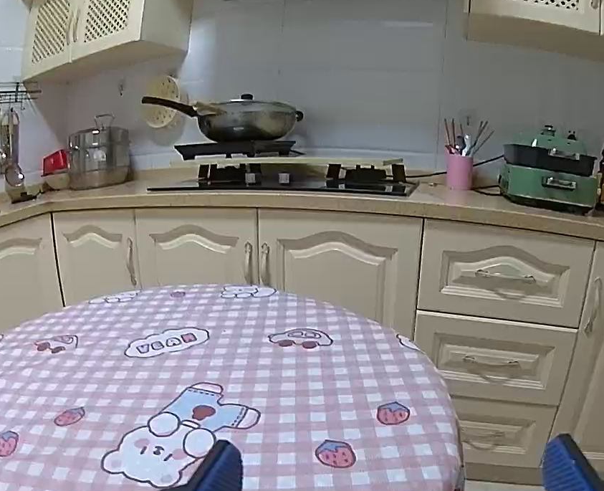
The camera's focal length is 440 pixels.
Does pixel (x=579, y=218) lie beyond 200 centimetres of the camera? no
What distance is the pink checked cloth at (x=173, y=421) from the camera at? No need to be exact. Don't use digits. thirty-two centimetres
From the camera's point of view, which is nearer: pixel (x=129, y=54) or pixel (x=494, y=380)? pixel (x=494, y=380)
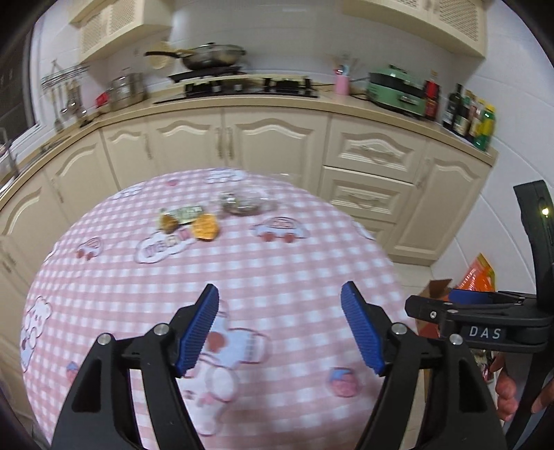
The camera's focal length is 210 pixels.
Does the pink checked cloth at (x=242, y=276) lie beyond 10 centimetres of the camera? yes
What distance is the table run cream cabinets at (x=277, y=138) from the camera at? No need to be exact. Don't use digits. seventy-five centimetres
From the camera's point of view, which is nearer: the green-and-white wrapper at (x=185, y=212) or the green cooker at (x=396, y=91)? the green-and-white wrapper
